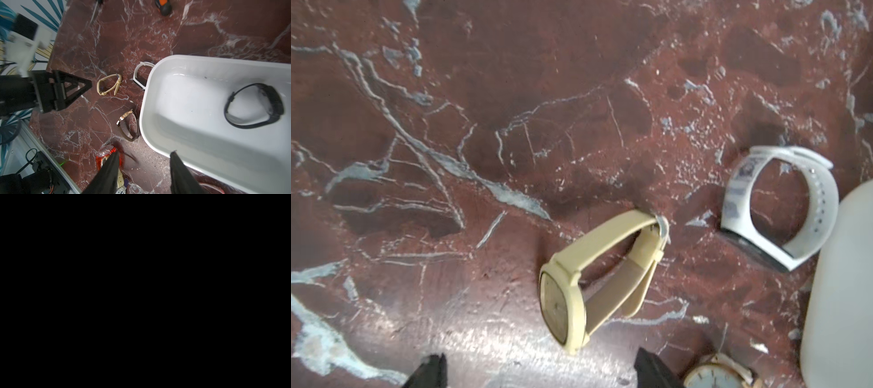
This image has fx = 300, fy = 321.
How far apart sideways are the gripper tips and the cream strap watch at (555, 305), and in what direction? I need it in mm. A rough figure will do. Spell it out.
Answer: Right by seven millimetres
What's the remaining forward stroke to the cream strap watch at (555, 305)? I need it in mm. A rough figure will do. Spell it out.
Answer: Forty millimetres
